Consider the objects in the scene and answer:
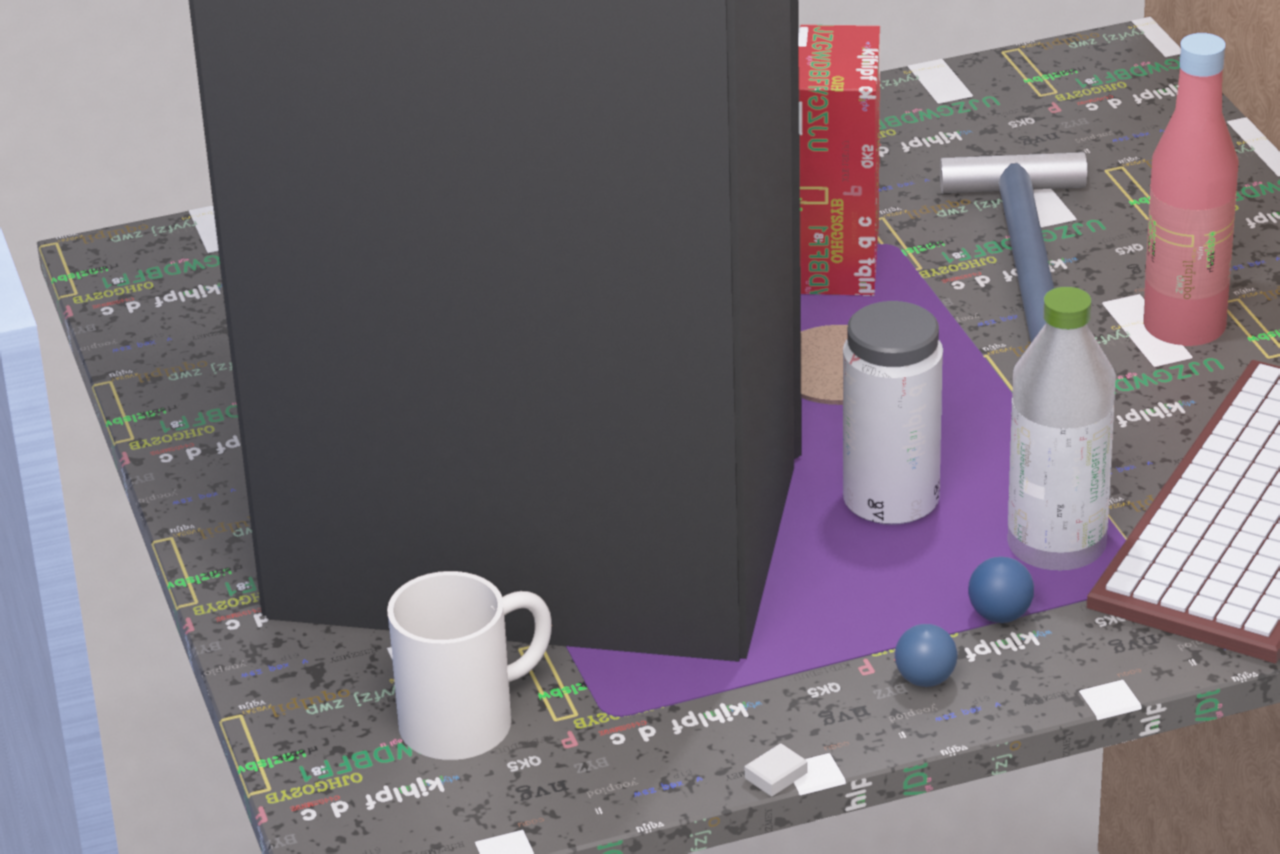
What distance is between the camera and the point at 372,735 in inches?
89.03

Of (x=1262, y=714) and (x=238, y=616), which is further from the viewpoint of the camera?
(x=1262, y=714)

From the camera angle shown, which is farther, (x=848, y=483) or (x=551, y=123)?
(x=848, y=483)

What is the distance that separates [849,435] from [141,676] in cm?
157.8

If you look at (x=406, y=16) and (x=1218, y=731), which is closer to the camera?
(x=406, y=16)

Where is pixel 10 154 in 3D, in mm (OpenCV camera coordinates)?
(-821, -355, 4685)

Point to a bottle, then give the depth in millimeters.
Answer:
(1192, 206), 2517 millimeters

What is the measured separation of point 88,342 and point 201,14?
0.586 meters

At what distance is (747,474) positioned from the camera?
7.356ft

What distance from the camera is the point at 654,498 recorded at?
224.2cm

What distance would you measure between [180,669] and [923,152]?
4.289 feet

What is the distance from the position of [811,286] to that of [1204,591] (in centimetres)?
45.3

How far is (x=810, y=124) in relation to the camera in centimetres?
256.8

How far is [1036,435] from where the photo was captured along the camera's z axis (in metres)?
2.318

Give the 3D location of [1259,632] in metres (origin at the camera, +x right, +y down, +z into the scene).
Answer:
(0.395, 0.131, 2.292)

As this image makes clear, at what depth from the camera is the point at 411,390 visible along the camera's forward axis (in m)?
2.228

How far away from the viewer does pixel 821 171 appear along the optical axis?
2.590 m

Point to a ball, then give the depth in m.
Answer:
(1001, 589), 2.303 m

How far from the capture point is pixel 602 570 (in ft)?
7.491
